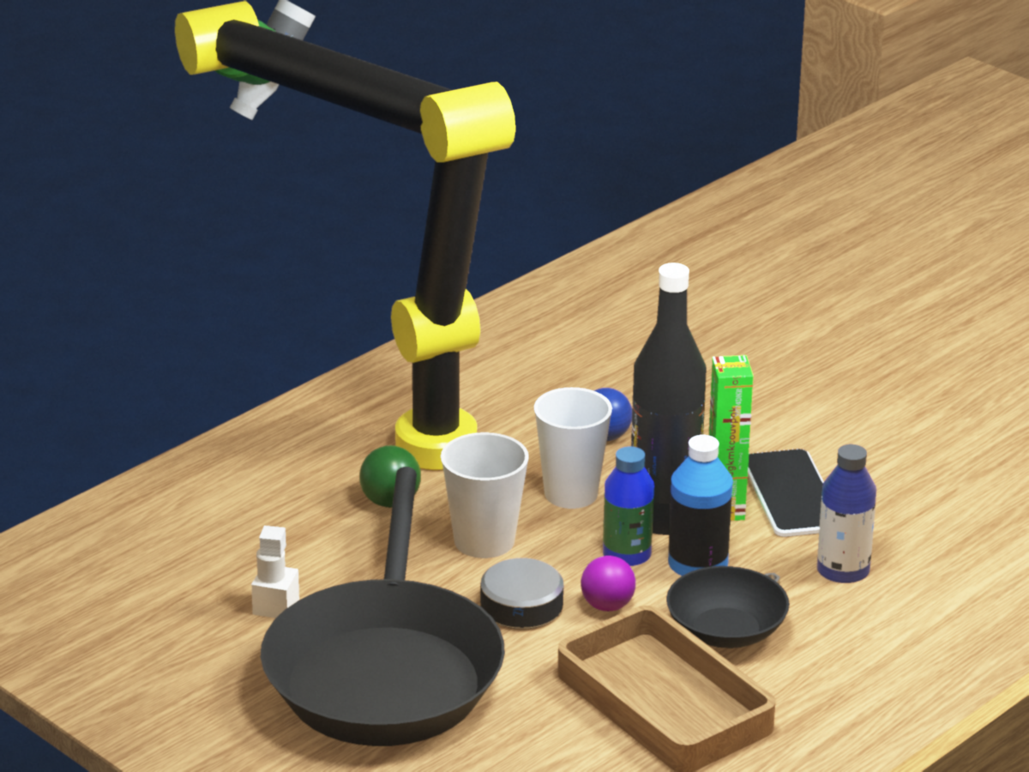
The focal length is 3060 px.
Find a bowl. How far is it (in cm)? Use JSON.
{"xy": [728, 606], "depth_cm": 313.7}
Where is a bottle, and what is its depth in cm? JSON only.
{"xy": [668, 391], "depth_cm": 316.2}
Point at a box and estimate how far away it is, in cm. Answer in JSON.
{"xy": [732, 422], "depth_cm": 321.3}
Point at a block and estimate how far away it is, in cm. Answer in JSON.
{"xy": [273, 541], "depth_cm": 308.7}
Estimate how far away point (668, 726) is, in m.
2.97
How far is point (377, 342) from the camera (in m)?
5.34
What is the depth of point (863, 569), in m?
3.18
